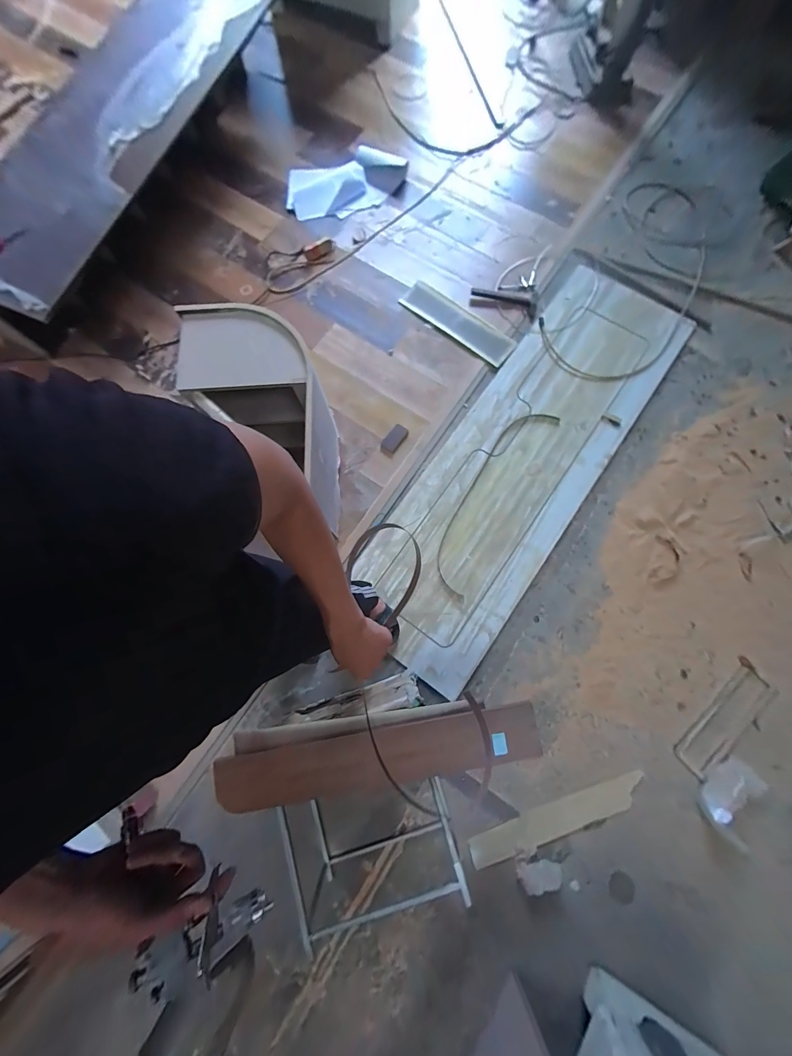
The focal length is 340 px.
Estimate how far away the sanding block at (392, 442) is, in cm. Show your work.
Endpoints: (404, 426), (382, 453)
Real size ≈ 16.3 cm
Size in pixels = √((404 − 382)² + (453 − 426)²) = 35 px
Distance = focal length × real size ÷ size in pixels = 340 × 16.3 ÷ 35 = 158.3 cm
